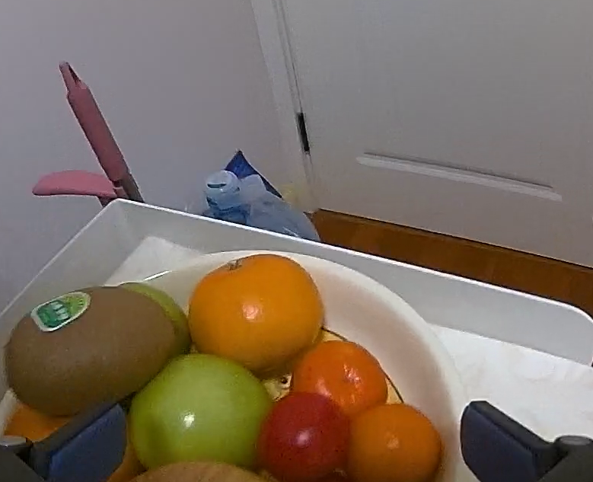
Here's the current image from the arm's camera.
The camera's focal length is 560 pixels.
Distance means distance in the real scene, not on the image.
Straight-line distance, the spot at (382, 280) to the spot at (554, 220): 1.10 m.
From where the picture was taken, the spot at (554, 220) is about 1.21 m away.
The spot at (218, 12) appears at a camera distance of 1.10 m.
